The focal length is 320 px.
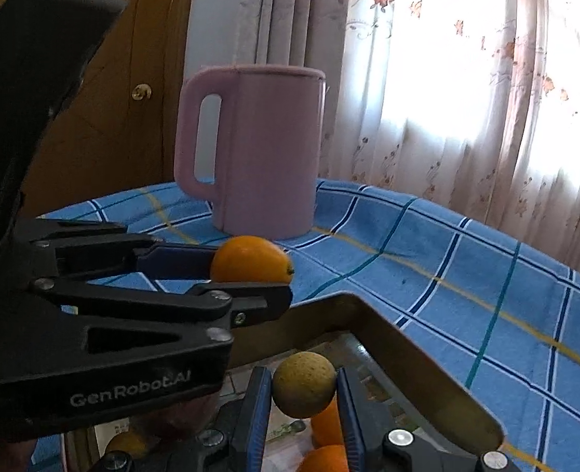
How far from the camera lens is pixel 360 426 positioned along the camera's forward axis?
0.075 m

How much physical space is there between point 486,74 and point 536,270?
1163 mm

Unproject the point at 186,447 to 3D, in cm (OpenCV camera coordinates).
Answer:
(-2.8, 5.3, 6.6)

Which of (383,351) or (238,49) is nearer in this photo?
(383,351)

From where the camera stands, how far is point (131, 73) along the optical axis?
81.8 centimetres

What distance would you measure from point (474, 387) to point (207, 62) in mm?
1005

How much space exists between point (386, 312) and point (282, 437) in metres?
0.156

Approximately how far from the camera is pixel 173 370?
68 millimetres

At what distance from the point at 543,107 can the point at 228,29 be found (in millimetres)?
1425

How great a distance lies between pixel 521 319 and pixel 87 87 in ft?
3.722

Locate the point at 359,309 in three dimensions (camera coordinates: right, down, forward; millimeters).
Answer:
(48, 50, 214)

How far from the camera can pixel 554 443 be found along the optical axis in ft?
0.436

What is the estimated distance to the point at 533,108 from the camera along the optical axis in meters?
1.077

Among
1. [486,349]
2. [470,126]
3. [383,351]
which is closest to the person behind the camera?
[383,351]

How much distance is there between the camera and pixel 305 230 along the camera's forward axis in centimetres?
42.0

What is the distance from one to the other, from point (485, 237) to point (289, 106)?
0.274 meters

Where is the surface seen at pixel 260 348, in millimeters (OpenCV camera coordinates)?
(-20, 75, 203)

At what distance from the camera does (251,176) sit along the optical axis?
0.370m

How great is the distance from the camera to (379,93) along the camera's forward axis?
95.1cm

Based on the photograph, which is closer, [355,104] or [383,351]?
[383,351]

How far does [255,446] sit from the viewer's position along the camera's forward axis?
71 mm

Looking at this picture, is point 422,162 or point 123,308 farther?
point 422,162

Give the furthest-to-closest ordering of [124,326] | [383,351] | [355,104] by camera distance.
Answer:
1. [355,104]
2. [383,351]
3. [124,326]
